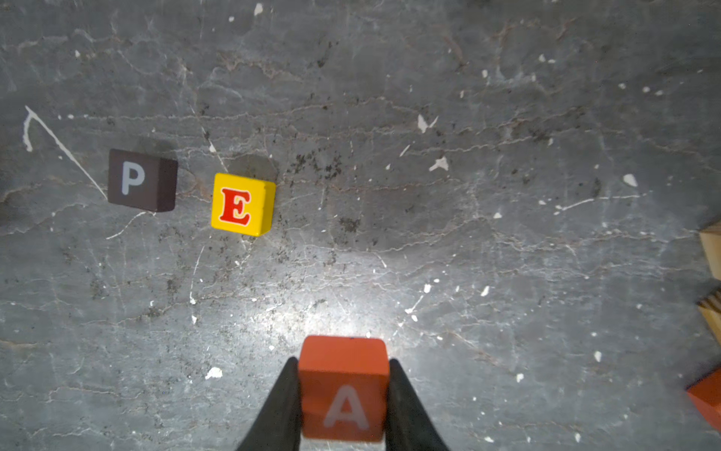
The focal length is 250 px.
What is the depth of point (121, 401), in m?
0.18
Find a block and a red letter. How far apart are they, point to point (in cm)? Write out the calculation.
Block: pixel (141, 176), depth: about 14.4 cm
Red letter: pixel (234, 196), depth: about 13.9 cm
Gap in the image plane: about 5.6 cm
Depth gap = 14.4 - 13.9 = 0.5 cm
Distance = sqrt(gap in the image plane^2 + depth gap^2) = sqrt(5.6^2 + 0.5^2) = 5.6 cm
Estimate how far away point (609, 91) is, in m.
0.14
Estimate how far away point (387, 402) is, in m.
0.08
